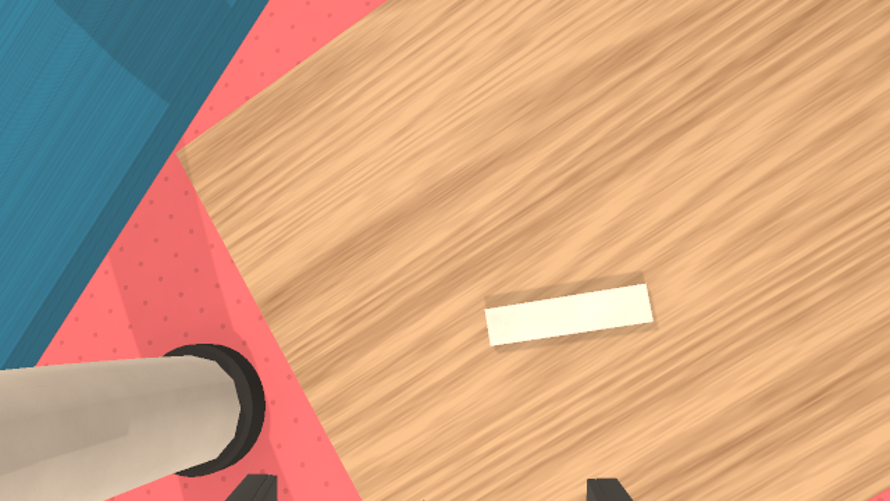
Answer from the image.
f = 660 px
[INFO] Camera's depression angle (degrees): 76 deg
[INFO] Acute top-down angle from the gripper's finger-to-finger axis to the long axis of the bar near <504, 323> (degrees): 9 deg
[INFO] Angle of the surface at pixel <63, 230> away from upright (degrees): 0 deg
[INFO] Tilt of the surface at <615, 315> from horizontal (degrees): 0 deg
